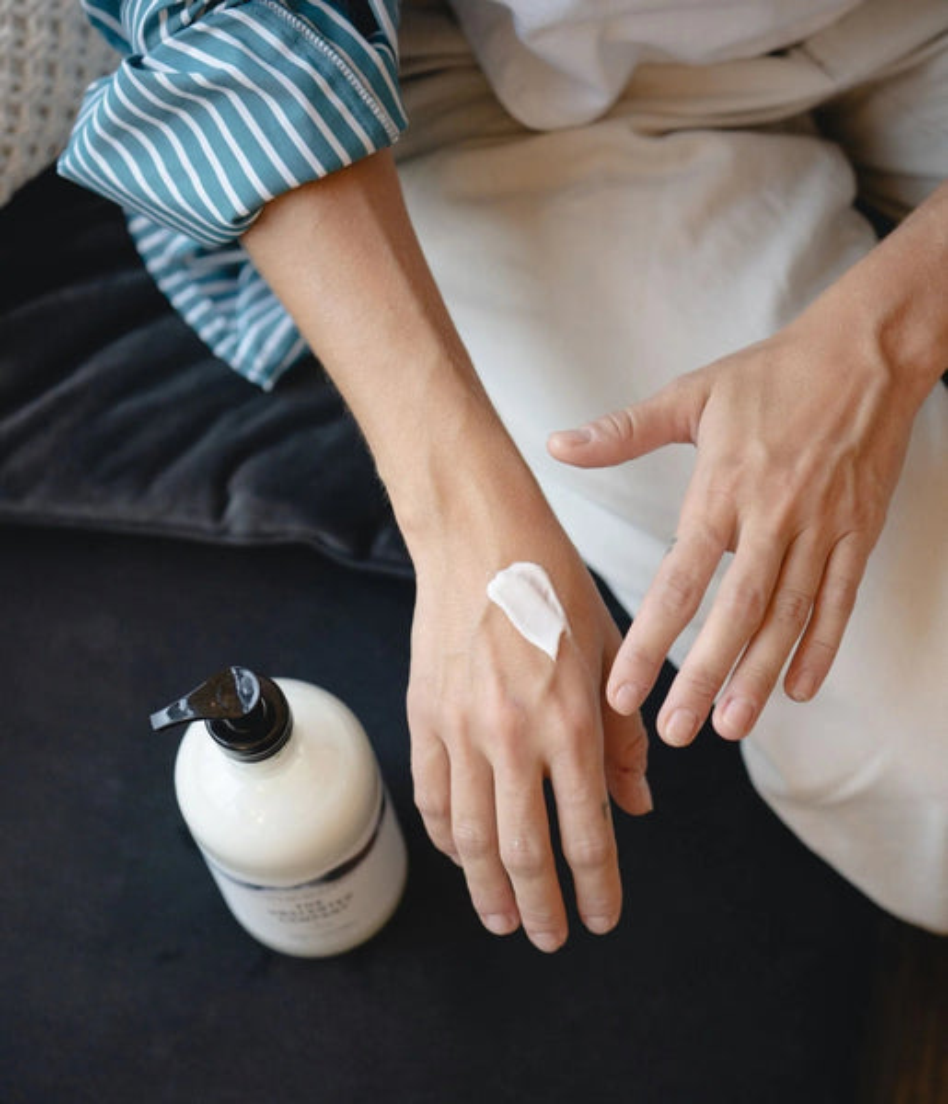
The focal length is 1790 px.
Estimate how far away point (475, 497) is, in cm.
70.4
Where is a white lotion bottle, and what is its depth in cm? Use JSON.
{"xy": [288, 810], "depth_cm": 69.6}
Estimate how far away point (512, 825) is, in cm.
66.9
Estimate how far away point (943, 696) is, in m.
0.716
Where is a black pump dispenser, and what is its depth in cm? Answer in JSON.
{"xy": [234, 713], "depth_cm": 65.1}
